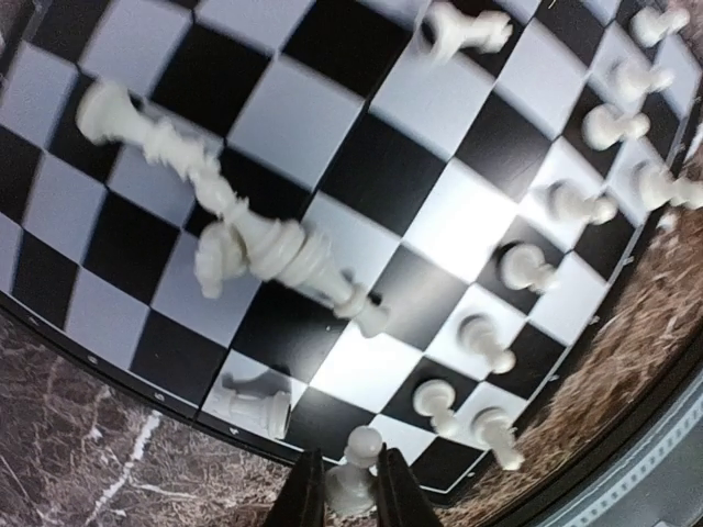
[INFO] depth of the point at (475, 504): 19.4 cm
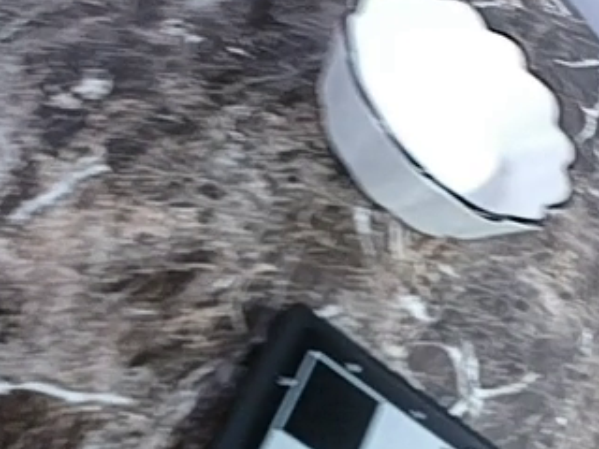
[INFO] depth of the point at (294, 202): 26.9 cm
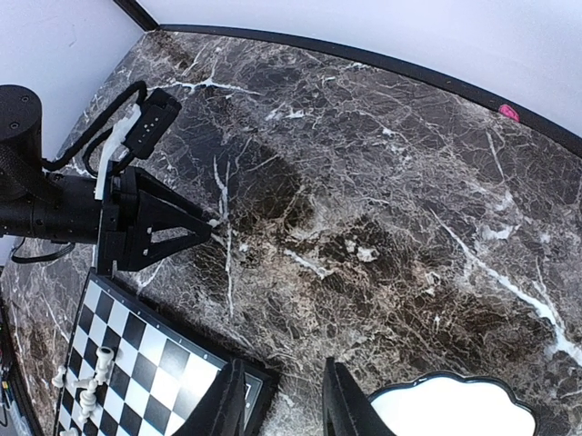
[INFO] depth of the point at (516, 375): 15.6 cm
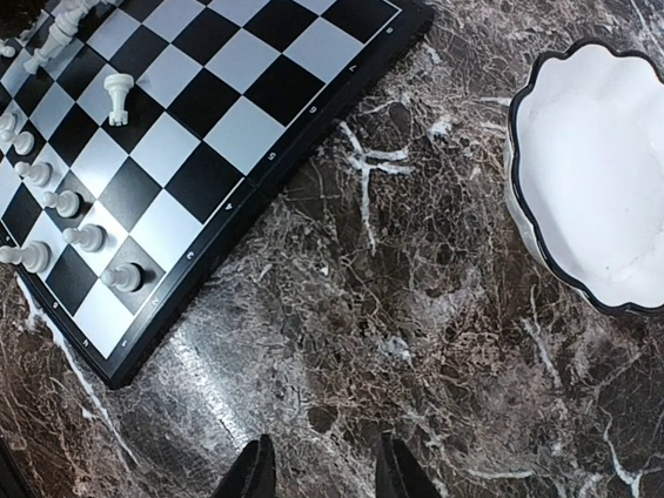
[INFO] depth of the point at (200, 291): 21.2 cm
